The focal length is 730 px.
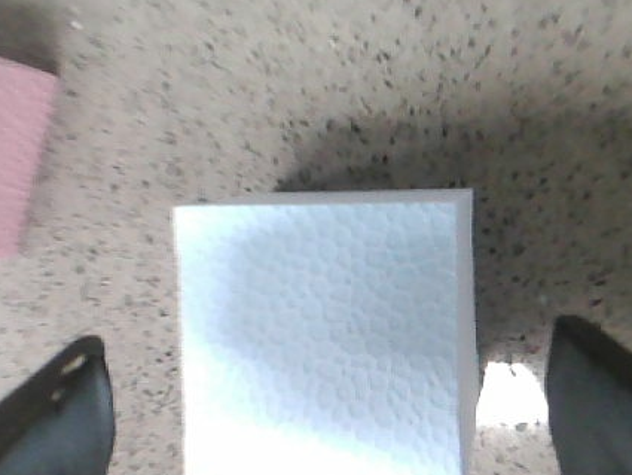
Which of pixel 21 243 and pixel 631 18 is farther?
pixel 21 243

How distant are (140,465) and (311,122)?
0.12 metres

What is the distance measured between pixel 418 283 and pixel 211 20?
0.11 m

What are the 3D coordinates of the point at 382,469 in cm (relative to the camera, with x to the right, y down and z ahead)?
(1.3, 4.5, 14.7)

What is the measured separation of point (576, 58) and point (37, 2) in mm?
162

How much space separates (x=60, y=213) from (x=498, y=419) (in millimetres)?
145

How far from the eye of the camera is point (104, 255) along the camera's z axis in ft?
0.76

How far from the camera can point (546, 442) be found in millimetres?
200

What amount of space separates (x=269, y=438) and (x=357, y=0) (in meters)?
0.12

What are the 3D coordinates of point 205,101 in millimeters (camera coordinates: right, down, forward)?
(-33, -40, 216)

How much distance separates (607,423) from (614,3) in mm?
126

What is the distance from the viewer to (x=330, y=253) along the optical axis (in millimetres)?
144

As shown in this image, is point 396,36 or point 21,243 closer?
point 396,36

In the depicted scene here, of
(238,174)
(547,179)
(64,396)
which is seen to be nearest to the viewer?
(64,396)

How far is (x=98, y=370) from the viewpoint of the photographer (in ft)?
0.36

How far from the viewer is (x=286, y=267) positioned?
0.480 feet

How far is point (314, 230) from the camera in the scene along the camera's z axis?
0.14m

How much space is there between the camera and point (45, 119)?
22.7 centimetres

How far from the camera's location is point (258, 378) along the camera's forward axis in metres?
0.15

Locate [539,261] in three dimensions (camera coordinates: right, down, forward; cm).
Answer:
(5.9, 0.6, 19.5)

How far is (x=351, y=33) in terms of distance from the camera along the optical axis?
0.20 m

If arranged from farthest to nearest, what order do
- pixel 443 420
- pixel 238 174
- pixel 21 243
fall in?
1. pixel 21 243
2. pixel 238 174
3. pixel 443 420
